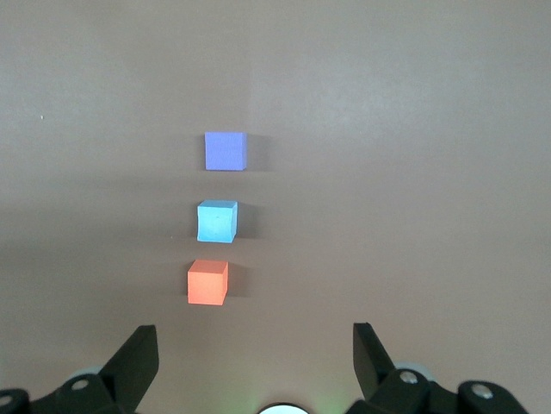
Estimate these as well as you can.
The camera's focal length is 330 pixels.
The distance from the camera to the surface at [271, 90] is 562mm.
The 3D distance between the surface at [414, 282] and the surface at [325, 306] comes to 176mm.
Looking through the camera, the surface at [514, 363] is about 667mm away.
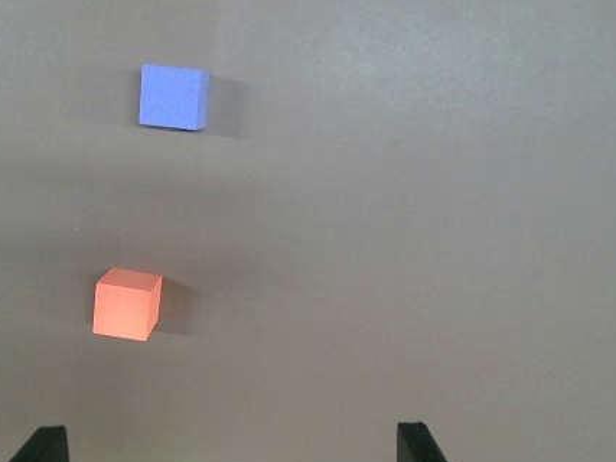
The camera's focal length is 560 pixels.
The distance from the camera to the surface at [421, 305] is 676mm.
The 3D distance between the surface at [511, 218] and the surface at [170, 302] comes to 412mm.
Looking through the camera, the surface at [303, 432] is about 716mm away.
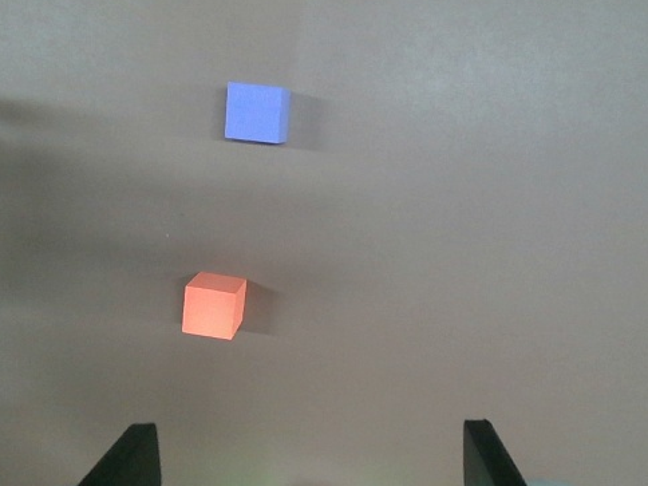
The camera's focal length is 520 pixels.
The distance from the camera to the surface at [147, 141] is 645mm.
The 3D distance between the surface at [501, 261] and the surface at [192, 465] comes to 525mm.
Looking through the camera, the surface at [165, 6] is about 603mm away.
